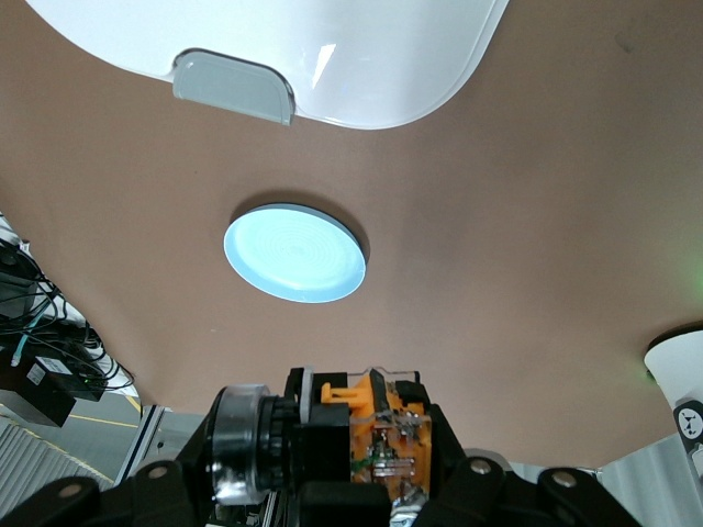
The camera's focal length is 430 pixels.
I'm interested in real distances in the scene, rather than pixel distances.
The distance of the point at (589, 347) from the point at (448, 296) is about 0.249 m.
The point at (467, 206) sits 0.467 m from the camera.
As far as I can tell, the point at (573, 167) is 0.412 m from the camera.
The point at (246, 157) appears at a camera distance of 0.456 m.
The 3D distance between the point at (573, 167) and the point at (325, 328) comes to 0.440 m.
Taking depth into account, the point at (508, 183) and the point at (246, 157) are 0.276 m apart.
